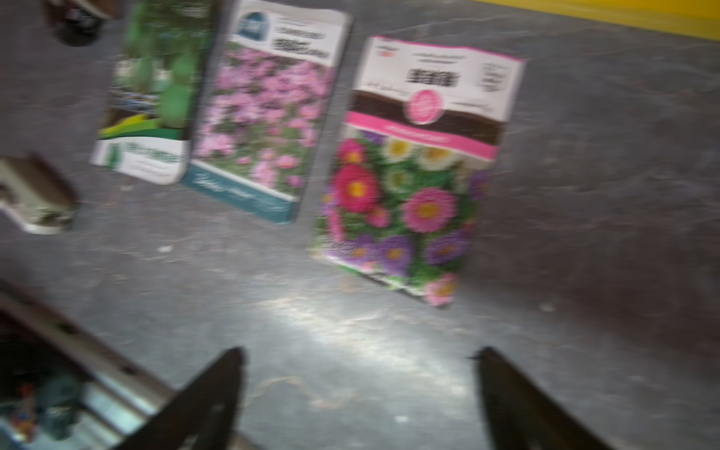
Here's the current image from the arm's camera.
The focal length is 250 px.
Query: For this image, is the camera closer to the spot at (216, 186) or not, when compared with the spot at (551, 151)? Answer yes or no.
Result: no
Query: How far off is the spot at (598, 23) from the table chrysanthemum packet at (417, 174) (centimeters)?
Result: 15 cm
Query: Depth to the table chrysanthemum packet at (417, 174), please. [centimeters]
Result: 19 cm
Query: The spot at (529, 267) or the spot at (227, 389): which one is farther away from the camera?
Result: the spot at (529, 267)
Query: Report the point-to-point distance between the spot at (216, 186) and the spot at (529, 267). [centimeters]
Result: 26 cm
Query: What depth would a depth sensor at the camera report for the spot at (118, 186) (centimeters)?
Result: 27 cm
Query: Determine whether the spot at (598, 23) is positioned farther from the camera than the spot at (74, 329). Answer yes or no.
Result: no
